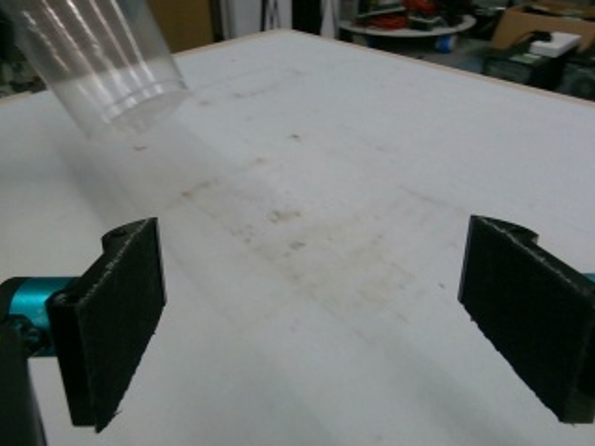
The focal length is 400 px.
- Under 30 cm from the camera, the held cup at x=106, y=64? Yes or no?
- yes
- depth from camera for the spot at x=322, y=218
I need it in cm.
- 26.3 cm
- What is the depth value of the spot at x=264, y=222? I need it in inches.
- 10.3 in
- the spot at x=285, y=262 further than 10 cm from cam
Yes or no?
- yes
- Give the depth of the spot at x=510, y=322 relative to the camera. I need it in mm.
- 86 mm
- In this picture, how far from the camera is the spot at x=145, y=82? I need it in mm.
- 161 mm
